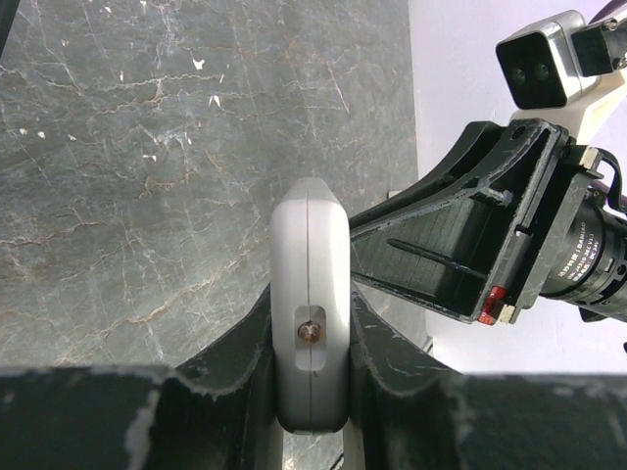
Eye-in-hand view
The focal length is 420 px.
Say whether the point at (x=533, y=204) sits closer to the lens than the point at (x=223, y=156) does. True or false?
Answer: true
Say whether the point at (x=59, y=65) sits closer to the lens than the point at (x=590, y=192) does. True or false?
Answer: true
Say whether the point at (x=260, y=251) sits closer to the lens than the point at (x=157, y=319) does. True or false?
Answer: false
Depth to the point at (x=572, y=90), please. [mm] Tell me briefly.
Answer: Somewhere near 204 millimetres.
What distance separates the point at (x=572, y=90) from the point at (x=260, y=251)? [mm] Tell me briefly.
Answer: They're about 221 millimetres apart.
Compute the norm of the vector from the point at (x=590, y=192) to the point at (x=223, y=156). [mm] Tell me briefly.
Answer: Roughly 219 millimetres in a straight line.
